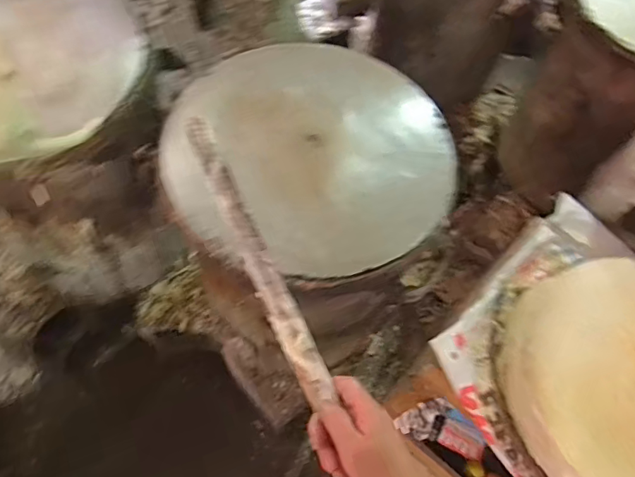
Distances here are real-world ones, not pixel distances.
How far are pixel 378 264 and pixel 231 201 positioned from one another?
19.3 cm

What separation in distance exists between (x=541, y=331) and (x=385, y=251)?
0.280 metres

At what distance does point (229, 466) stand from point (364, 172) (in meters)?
0.849

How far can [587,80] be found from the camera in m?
0.946

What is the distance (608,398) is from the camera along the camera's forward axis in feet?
2.143

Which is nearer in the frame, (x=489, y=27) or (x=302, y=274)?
(x=302, y=274)

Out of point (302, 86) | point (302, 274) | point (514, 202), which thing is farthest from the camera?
point (514, 202)

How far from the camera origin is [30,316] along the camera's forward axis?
3.352 feet

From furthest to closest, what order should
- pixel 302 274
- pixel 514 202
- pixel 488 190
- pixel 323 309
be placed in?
pixel 488 190 > pixel 514 202 > pixel 323 309 > pixel 302 274

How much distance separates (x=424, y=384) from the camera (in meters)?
0.764

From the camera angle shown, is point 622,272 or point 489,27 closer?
point 622,272

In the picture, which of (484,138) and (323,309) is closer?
(323,309)

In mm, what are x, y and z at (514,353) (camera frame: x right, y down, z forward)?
(280, 163, 695)

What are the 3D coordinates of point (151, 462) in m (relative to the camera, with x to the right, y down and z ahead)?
(-0.380, 0.512, 1.122)

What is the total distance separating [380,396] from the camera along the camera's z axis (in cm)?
115.8

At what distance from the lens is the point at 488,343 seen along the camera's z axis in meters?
0.738

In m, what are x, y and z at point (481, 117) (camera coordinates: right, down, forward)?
(0.455, -0.333, 1.355)

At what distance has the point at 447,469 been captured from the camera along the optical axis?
3.464ft

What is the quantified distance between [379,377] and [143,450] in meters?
0.581

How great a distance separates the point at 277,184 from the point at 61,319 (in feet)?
2.943

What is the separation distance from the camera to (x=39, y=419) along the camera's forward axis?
1181 millimetres

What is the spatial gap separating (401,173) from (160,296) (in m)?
0.637

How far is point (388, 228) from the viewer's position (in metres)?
0.595
